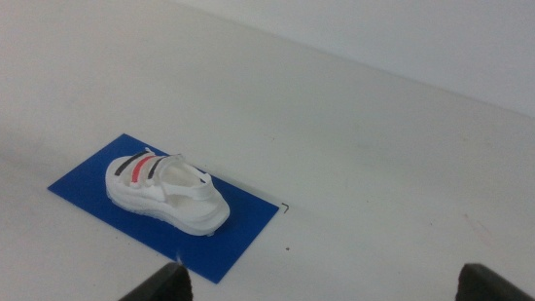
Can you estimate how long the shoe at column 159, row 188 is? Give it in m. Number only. 0.118
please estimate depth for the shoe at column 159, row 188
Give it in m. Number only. 0.368
